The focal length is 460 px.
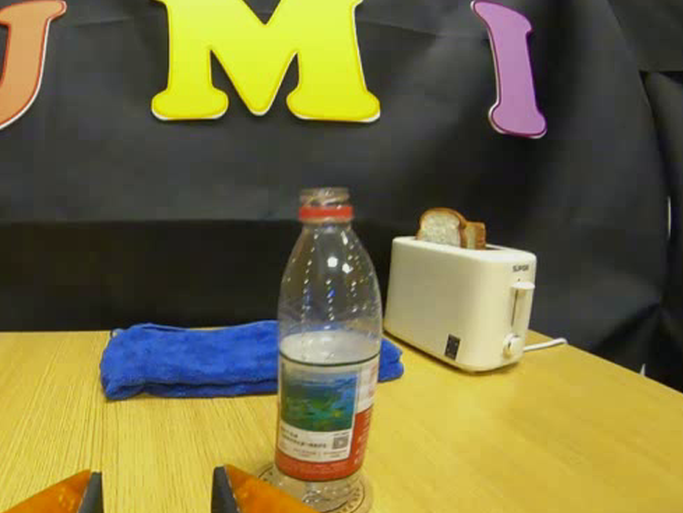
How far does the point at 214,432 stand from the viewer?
32.0 cm

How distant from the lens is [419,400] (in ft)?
1.37

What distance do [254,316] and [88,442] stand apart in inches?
13.65

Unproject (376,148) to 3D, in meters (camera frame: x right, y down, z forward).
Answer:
(0.060, -0.174, 0.634)

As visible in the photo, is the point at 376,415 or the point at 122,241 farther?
the point at 122,241

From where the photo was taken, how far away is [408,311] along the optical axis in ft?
1.89

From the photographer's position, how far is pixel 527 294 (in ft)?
1.60

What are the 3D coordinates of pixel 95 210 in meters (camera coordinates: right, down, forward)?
(-0.309, -0.073, 0.500)

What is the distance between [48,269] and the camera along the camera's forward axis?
0.48m

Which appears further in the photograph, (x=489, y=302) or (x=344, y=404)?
(x=489, y=302)

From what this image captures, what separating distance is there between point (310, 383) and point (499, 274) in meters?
0.33

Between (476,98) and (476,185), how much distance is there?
162mm

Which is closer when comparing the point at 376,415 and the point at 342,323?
the point at 342,323

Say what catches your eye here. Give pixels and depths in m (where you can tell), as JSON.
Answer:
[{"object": "water bottle", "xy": [327, 355]}, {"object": "toaster", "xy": [460, 302], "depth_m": 0.496}, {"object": "coaster", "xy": [342, 502], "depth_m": 0.242}]

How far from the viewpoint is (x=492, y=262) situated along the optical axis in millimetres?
473

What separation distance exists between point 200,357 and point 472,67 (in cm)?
66.1

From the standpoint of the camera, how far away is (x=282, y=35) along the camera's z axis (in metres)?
0.58

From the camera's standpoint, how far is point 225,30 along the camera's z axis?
1.829 feet
